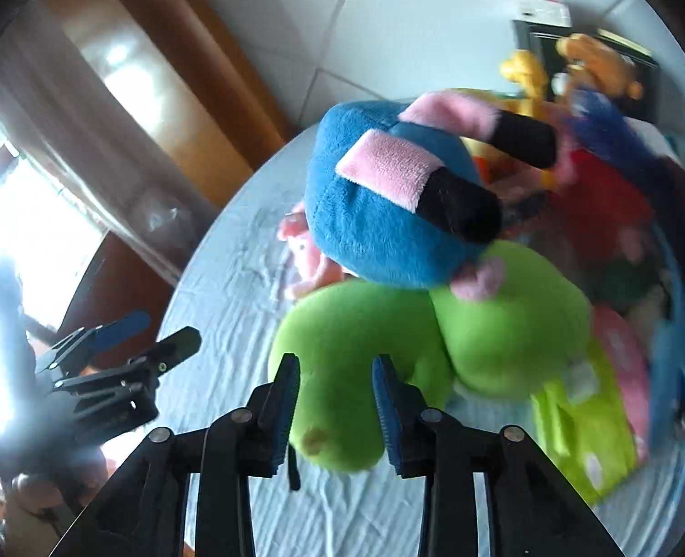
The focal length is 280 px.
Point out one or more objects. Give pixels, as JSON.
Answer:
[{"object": "green plush", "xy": [388, 342]}]

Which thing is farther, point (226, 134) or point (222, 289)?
point (226, 134)

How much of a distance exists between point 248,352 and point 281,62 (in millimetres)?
636

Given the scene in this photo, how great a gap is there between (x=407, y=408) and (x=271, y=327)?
24.3 centimetres

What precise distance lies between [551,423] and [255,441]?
0.617 feet

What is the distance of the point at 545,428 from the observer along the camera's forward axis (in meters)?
0.133

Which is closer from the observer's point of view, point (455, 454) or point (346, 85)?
point (455, 454)

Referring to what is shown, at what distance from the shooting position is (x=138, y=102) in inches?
19.40

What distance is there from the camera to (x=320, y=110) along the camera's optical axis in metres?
0.619

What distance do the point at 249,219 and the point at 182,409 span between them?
1.010 feet

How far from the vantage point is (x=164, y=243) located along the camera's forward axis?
3.456 ft

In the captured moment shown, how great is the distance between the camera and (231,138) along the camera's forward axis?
60.3cm

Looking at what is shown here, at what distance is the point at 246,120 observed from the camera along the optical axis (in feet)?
1.905

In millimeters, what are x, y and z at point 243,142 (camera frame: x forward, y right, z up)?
(633, -254, 353)

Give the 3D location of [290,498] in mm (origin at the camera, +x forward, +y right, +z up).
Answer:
(189, -45, -194)

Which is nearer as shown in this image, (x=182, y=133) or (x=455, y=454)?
(x=455, y=454)

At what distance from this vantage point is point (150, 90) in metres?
0.462

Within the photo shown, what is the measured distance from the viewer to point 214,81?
48.5cm
